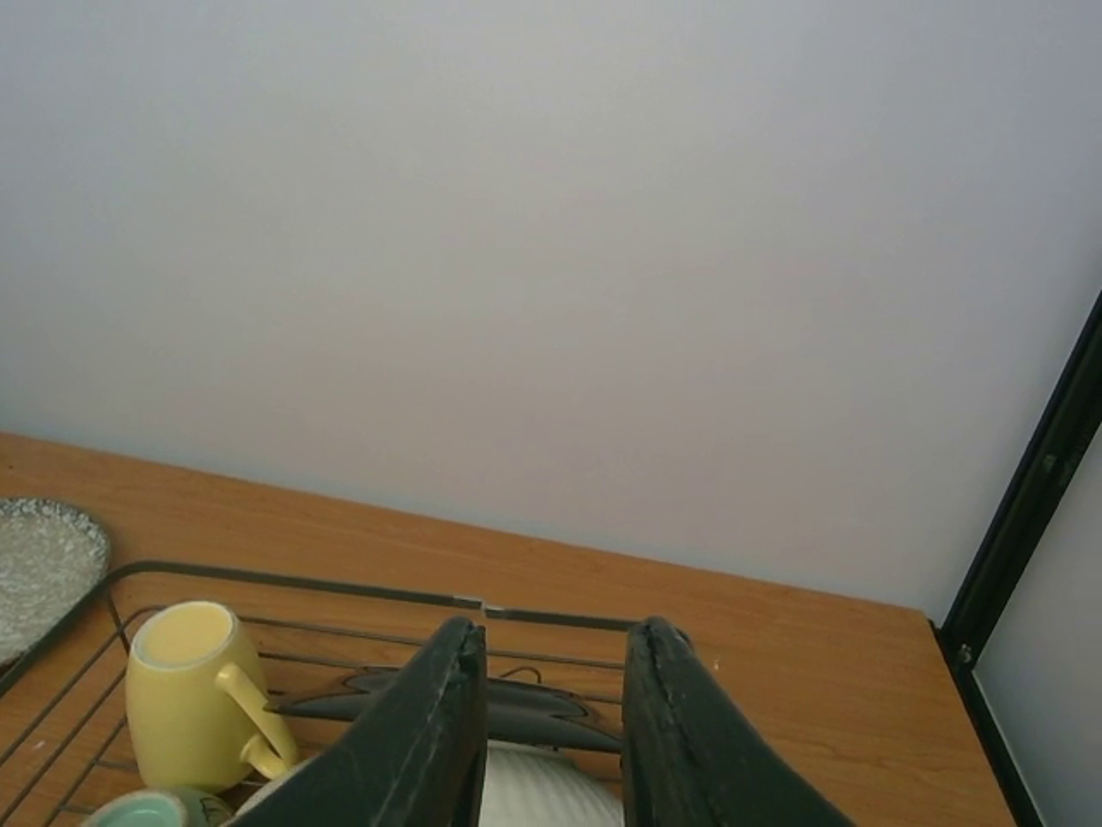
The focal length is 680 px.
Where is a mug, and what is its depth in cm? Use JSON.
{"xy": [190, 690], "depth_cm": 38.3}
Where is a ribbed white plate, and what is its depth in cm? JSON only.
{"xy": [551, 795], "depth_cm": 28.4}
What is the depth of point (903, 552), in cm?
65.2
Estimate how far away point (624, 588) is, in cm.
66.0
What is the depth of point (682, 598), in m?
0.655
